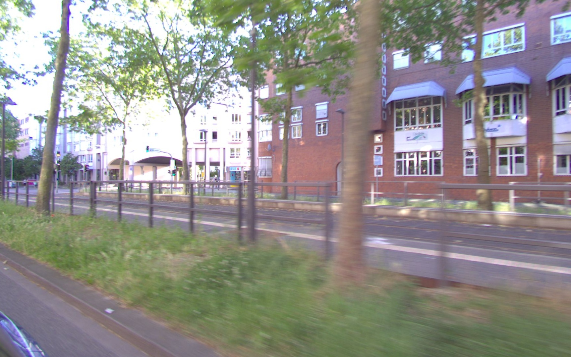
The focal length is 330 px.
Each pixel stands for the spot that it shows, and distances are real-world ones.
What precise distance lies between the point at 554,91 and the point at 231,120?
42.1m

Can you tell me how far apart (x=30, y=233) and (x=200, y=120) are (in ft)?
164

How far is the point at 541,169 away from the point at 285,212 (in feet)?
62.9

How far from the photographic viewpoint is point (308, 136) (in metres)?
35.2

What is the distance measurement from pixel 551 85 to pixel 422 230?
21156mm

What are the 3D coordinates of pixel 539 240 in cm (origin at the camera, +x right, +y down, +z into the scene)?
(565, 133, 743)

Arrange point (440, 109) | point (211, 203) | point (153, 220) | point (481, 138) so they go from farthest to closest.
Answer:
point (440, 109) → point (481, 138) → point (211, 203) → point (153, 220)

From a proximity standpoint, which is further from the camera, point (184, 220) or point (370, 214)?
point (370, 214)

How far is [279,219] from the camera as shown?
454 inches

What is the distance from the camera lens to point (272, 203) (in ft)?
53.0

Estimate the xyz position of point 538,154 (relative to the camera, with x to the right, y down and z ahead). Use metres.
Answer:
(17.42, -1.62, 22.91)

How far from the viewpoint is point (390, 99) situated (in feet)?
92.4

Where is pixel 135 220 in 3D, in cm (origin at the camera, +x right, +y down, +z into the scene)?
(-386, 105, 868)

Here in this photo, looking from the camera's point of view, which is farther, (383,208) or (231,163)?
(231,163)

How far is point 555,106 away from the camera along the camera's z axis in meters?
22.4

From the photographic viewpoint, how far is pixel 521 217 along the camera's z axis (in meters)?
9.95

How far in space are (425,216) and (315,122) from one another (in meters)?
24.1

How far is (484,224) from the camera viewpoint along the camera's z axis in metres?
10.2

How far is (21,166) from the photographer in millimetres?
77959

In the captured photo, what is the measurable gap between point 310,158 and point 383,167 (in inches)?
312

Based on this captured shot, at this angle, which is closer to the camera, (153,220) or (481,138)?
(153,220)

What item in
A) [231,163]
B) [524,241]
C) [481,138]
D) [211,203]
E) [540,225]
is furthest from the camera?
[231,163]

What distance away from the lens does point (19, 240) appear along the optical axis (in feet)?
23.2
